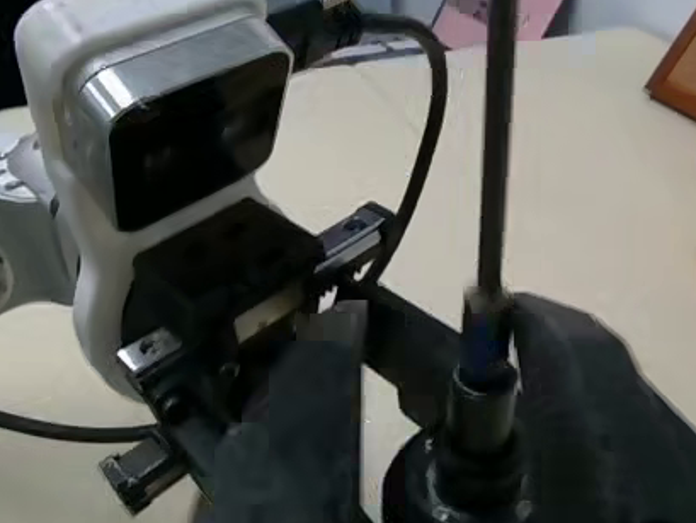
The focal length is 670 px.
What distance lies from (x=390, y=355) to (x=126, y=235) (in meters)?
0.067

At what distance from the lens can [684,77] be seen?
60.0 centimetres

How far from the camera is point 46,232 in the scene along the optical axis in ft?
0.674

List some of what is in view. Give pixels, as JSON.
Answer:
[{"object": "thin dark rod", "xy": [502, 57]}]

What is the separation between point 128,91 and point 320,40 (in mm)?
52

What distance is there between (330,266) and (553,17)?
86.8 centimetres

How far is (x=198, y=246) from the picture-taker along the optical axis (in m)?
0.160

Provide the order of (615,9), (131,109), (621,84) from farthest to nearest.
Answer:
1. (615,9)
2. (621,84)
3. (131,109)

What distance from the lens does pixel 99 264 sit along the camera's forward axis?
157 millimetres

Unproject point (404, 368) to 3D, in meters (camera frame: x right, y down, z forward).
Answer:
(0.014, 0.026, 0.160)

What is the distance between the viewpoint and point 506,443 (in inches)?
4.49

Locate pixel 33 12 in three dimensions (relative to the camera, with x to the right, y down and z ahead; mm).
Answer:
(-56, -44, 119)

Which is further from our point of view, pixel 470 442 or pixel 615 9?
pixel 615 9

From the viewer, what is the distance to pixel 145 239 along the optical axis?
0.513ft

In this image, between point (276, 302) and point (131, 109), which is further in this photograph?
point (276, 302)

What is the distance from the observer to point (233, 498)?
0.062 metres

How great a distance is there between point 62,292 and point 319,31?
0.128 meters

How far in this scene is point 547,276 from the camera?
41.7 cm
